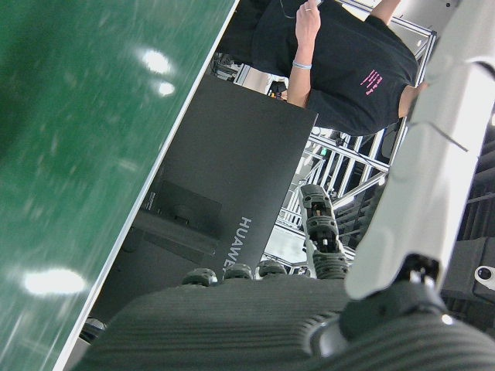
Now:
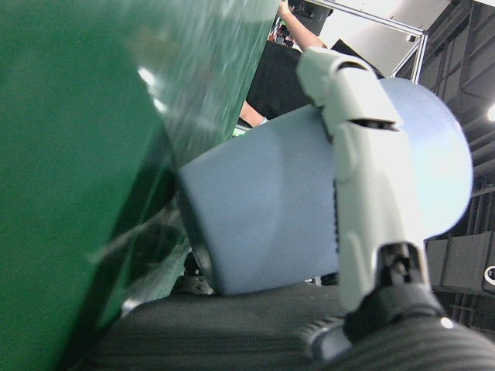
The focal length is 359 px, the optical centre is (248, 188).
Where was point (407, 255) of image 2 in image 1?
on the gripper
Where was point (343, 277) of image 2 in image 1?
on the gripper
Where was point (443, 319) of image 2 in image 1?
on the gripper
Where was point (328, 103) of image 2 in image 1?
moved
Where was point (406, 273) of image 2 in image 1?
on the gripper
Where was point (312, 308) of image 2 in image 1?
on the gripper
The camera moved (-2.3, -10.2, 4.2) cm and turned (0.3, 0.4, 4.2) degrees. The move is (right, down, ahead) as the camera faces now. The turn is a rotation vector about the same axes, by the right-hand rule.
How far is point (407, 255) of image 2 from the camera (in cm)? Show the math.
Match in image 1: it moves with the camera, so can't triangulate
Depth by eye ≈ 7.4 cm
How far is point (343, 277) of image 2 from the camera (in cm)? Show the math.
Match in image 1: it moves with the camera, so can't triangulate
Depth by eye ≈ 7.8 cm
